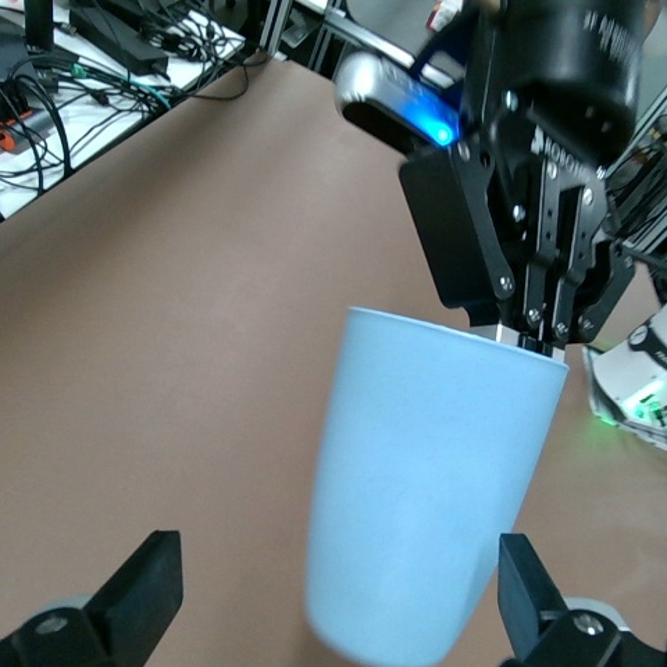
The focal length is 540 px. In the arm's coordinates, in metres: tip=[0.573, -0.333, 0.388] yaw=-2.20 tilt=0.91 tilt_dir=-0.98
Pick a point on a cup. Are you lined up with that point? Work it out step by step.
Cup: pixel (442, 413)
Going straight down, the gripper lands at: (343, 543)
Error right in the picture ≈ 0.011 m
Error up in the picture ≈ 0.020 m
Picture right, in the arm's axes = (cos(yaw), sin(yaw)) = (cos(-2.20), sin(-2.20)) = (-0.589, -0.808)
Picture up, in the arm's axes = (-sin(yaw), cos(yaw)) = (0.808, -0.589)
Move = error right * picture right + error up * picture up = 0.011 * (-0.589, -0.808) + 0.020 * (0.808, -0.589) = (0.010, -0.021) m
New position = tip + move = (0.573, -0.333) + (0.010, -0.021) = (0.583, -0.354) m
Length of the move = sqrt(0.010^2 + (-0.021)^2) = 0.023 m
Lined up (within 0.02 m)? 0.023 >= 0.02, so no
